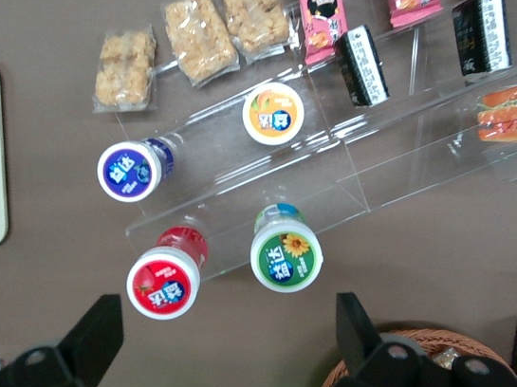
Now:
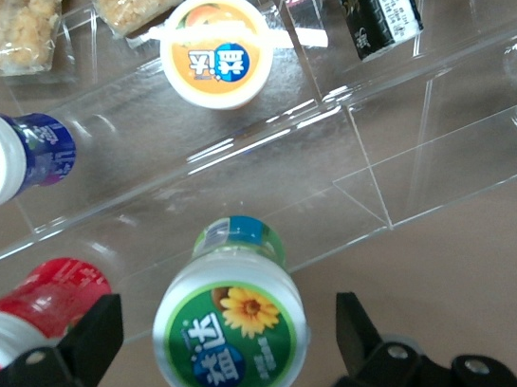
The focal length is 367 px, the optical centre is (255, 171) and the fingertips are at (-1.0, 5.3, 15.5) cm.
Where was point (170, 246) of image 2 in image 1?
[239, 220]
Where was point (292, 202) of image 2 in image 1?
[310, 195]
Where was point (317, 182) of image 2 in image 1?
[325, 183]
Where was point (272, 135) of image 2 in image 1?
[300, 157]
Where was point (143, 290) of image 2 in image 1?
[224, 245]
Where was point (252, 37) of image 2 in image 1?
[292, 106]
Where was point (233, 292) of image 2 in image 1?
[288, 236]
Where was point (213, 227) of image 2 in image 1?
[267, 209]
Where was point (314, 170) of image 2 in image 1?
[324, 177]
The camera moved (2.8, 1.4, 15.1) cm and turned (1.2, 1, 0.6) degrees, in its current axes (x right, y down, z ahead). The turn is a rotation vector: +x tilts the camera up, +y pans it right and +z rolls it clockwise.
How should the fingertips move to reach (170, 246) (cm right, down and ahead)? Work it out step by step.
Same point in image 1: (239, 220)
Lens distortion: small
With the camera's turn undone = (239, 220) rotated by (-1.2, -1, -0.6) degrees = (233, 228)
Shift in x = 233 − 170 = 63 px
Pixels from centre = 233 − 255 = -22 px
Depth = (focal length × move right − pixels from centre × move ahead) ÷ shift = (367 × 2.8 − (-22) × 15.1) ÷ 63 = (1027.6 − (-332.2)) ÷ 63 = 1359.8 ÷ 63 = 21.6 cm
Right of the camera = (x − centre x) × depth ÷ focal length = (170 − 255) × 21.6 ÷ 367 = -5.0 cm
Down from the camera = (y − centre y) × depth ÷ focal length = (246 − 171) × 21.6 ÷ 367 = 4.4 cm
From the fingertips = (right, down, depth) − fingertips = (-5.0, 4.4, 21.6) − (-1.0, 5.3, 15.5) = (-4.0, -0.9, 6.1) cm
Between the fingers? no
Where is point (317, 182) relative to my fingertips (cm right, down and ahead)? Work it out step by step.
Same point in image 1: (325, 183)
Lens distortion: small
With the camera's turn undone = (325, 183) rotated by (-1.2, -1, -0.6) degrees = (319, 190)
Shift in y = 190 − 182 = 8 px, too small to triangulate
Estimated depth ≈ 20.7 cm
Right of the camera = (x − centre x) × depth ÷ focal length = (317 − 255) × 20.7 ÷ 367 = 3.5 cm
Down from the camera = (y − centre y) × depth ÷ focal length = (182 − 171) × 20.7 ÷ 367 = 0.6 cm
From the fingertips = (right, down, depth) − fingertips = (3.5, 0.6, 20.7) − (-1.0, 5.3, 15.5) = (4.5, -4.7, 5.2) cm
Between the fingers? no
